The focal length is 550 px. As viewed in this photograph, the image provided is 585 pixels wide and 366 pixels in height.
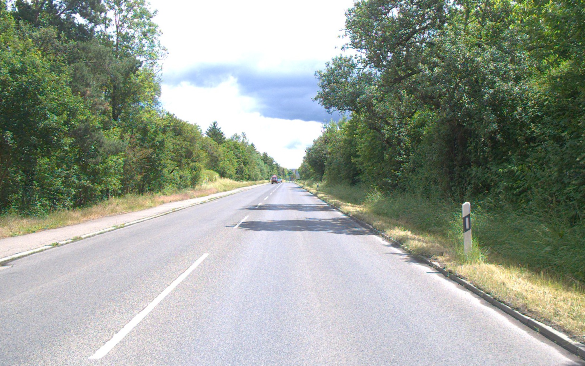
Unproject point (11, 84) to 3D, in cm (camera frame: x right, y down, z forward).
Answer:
(-917, -308, 1807)

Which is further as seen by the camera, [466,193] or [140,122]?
[140,122]

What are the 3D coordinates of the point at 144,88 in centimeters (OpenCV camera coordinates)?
(-968, -592, 3597)

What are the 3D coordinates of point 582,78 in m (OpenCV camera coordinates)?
(6.87, -2.35, 12.82)

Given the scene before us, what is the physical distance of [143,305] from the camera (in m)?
6.72

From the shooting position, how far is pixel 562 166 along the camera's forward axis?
12548mm

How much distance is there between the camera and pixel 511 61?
16.4 meters

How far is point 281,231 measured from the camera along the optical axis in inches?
637

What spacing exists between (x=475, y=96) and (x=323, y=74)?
15.9 meters

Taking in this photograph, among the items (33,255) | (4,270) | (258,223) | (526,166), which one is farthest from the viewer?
(258,223)

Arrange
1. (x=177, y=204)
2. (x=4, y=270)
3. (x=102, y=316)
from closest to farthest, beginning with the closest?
(x=102, y=316), (x=4, y=270), (x=177, y=204)

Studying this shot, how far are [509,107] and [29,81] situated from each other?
1516 centimetres

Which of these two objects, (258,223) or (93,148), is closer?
(258,223)

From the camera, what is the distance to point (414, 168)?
2943 cm

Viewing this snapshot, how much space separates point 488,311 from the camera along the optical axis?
6.40 metres

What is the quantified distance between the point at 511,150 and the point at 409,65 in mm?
4736

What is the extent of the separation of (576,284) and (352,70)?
24417mm

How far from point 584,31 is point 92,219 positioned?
19.3 meters

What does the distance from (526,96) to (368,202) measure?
44.6ft

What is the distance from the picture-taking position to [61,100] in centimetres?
1954

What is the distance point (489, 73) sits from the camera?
53.8 ft

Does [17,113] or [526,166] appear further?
[17,113]

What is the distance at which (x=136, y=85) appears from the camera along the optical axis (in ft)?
115
